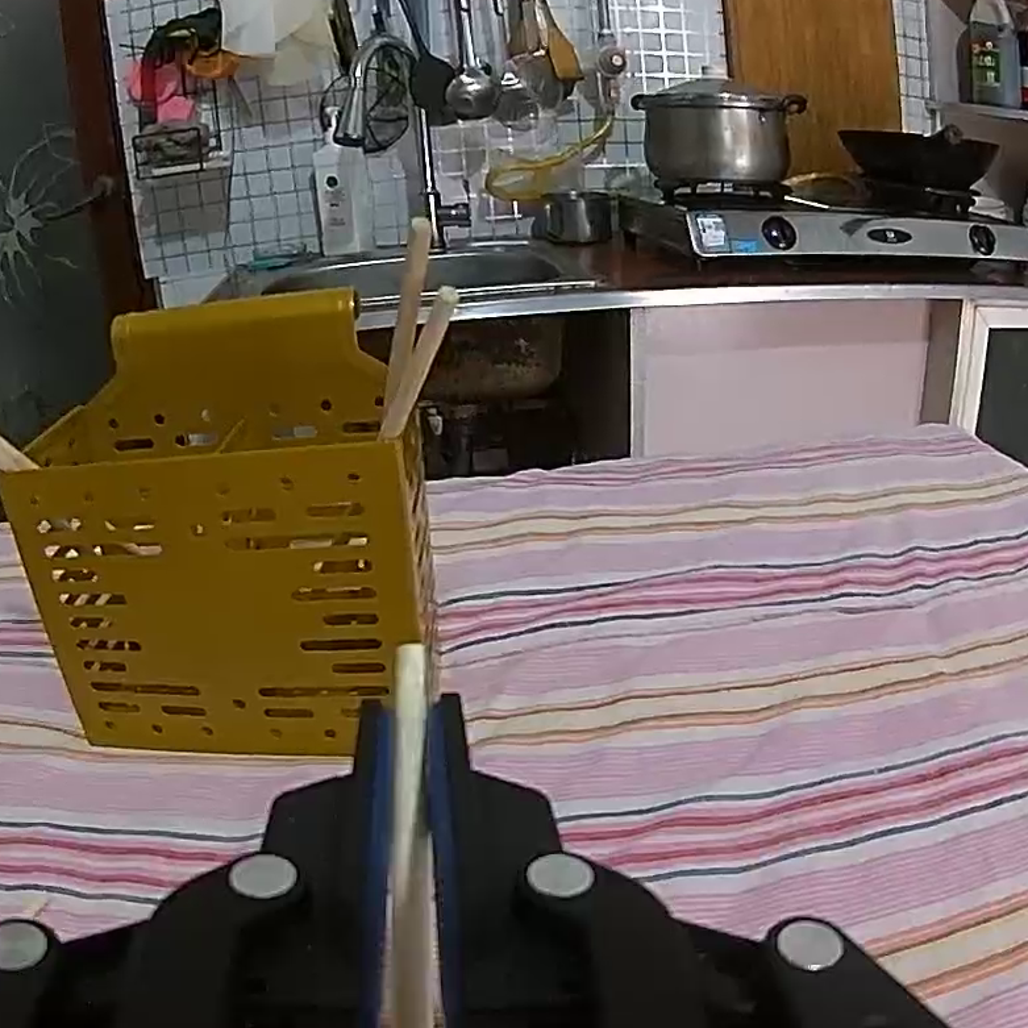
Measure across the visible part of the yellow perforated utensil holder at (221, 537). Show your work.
Actual size ≈ 18.3 cm
Opposite edges: (188, 309), (246, 754)
Size in pixels = √((246 - 188)² + (754 - 309)²) = 449 px
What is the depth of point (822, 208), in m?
1.103
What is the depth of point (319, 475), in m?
0.261
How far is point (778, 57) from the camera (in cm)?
134.5
